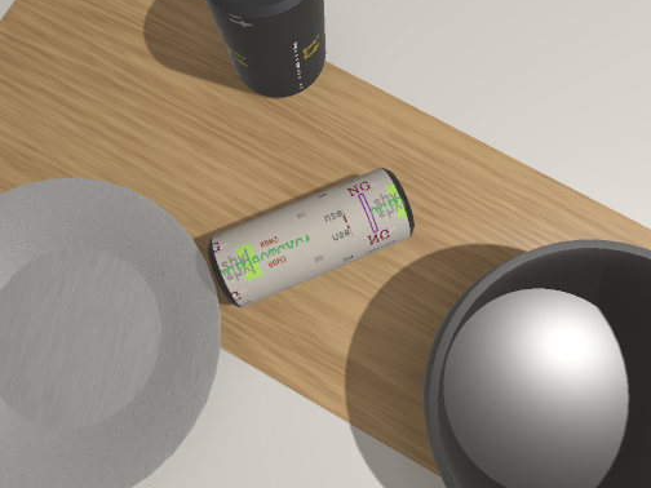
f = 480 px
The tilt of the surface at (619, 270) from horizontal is 79 degrees.
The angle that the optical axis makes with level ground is 82 degrees.
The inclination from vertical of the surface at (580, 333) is 90 degrees.
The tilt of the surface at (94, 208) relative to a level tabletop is 25 degrees.
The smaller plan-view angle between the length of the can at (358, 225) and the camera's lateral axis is 23 degrees.
